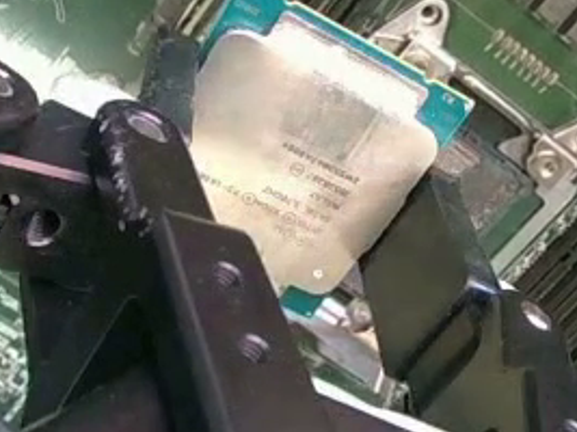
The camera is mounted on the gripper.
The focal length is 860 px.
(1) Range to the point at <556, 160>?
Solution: 238 millimetres
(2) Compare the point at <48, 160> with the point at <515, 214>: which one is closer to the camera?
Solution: the point at <48, 160>
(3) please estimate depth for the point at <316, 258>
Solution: 153 millimetres
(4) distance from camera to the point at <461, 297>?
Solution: 125 millimetres
